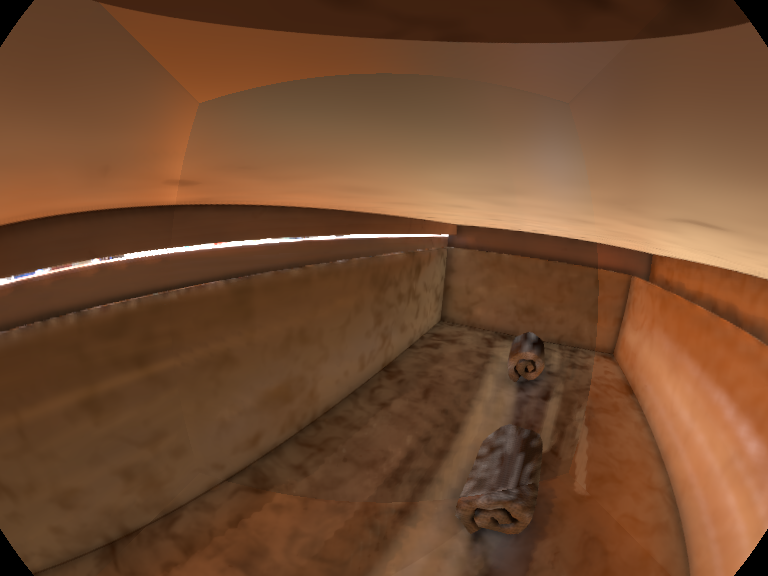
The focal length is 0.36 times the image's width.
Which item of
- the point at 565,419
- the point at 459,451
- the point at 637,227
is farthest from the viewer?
the point at 565,419

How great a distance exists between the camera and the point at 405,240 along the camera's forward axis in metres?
0.408

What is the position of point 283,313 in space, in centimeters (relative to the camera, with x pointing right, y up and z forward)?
(-8.3, -2.1, 21.5)

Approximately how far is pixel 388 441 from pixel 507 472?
132 mm

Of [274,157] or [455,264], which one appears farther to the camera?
[455,264]

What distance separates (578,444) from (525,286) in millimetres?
346

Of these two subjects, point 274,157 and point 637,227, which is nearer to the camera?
point 274,157

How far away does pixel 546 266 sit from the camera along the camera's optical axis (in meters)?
0.473

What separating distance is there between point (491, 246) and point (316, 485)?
1.710 feet

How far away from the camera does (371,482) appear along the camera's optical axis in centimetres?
19.2

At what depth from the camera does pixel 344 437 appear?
0.246 metres

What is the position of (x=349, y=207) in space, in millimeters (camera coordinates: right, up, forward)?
(-27, 62, 203)

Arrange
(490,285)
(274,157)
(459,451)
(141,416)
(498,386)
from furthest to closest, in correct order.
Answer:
(490,285)
(498,386)
(459,451)
(141,416)
(274,157)

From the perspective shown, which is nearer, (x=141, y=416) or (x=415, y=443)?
(x=141, y=416)

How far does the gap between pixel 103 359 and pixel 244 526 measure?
0.495ft

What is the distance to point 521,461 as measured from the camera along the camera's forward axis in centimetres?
15.2

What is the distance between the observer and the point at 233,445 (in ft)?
0.577

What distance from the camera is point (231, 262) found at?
0.173 m

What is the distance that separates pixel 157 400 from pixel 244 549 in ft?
0.393

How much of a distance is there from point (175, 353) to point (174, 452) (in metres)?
0.077

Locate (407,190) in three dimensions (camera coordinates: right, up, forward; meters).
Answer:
(0.008, 0.034, 0.090)

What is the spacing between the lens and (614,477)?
15.3 centimetres

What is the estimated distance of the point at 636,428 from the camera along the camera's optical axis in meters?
0.207
